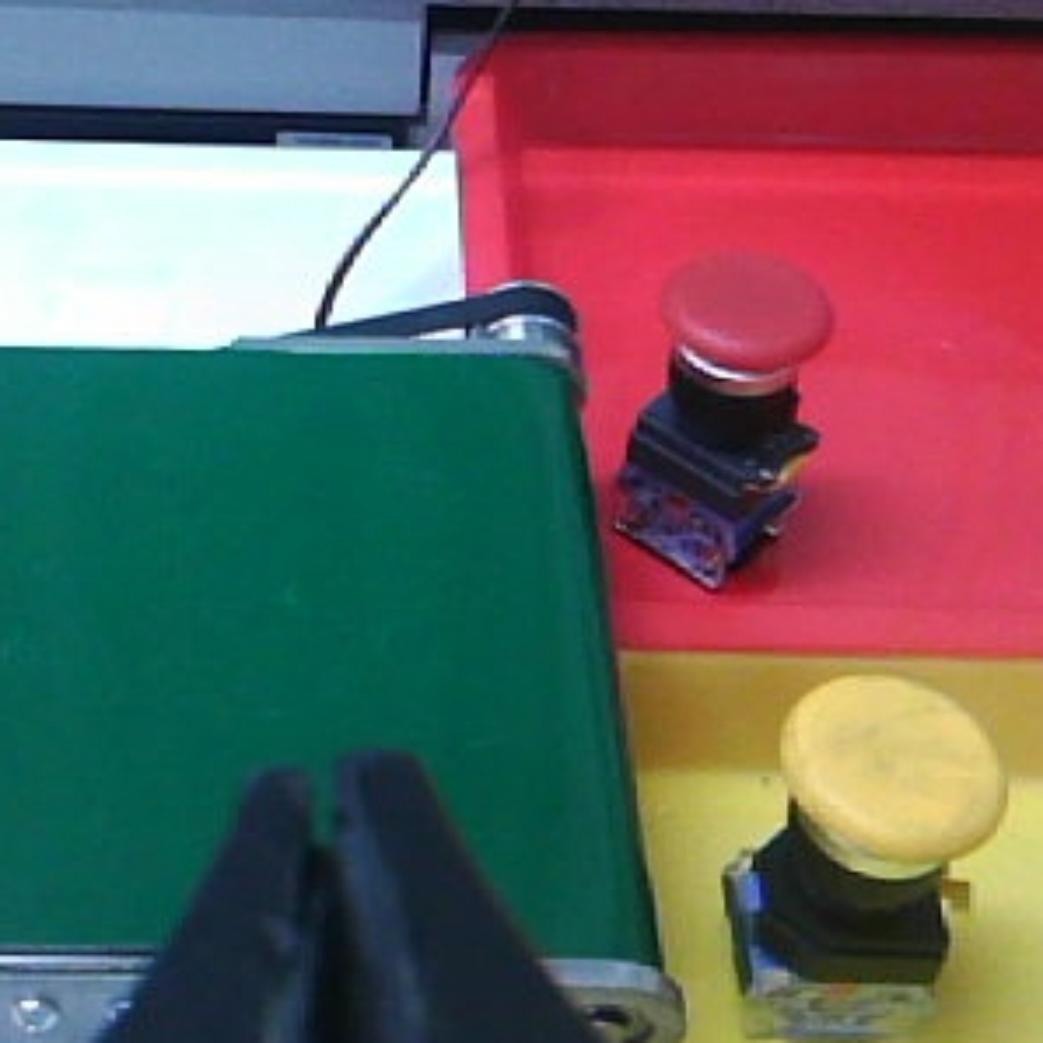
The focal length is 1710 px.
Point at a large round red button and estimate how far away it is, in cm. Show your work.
Position in the image: (750, 313)
Endpoints: (666, 315), (831, 315)
Span in pixels = 831 - 666 = 165 px
True span ≈ 3.6 cm
Depth = focal length × true span / span in pixels = 1710 × 3.6 / 165 = 37.3 cm
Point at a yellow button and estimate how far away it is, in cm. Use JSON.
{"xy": [890, 768], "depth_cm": 29.3}
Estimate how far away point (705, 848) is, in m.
0.371
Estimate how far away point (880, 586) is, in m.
0.425
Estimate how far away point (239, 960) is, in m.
0.086
